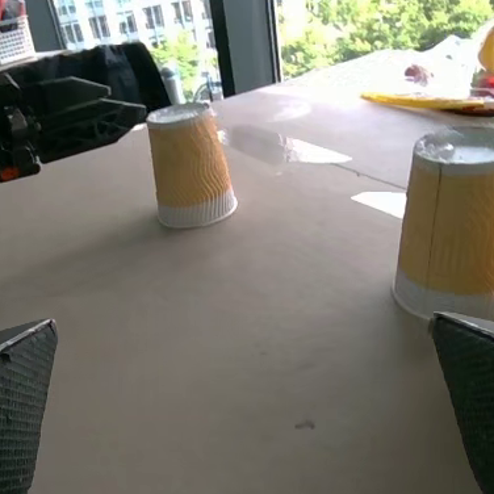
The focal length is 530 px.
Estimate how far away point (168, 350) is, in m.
0.300
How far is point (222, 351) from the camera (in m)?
0.291
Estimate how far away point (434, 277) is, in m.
0.270
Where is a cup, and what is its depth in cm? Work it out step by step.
Pixel: (195, 196)
Edges: (183, 105), (199, 225)
Apparent size = sqrt((199 - 183)^2 + (225 - 105)^2) = 121 px
Real size ≈ 9.5 cm
Depth = focal length * real size / apparent size = 530 * 9.5 / 121 = 41.6 cm
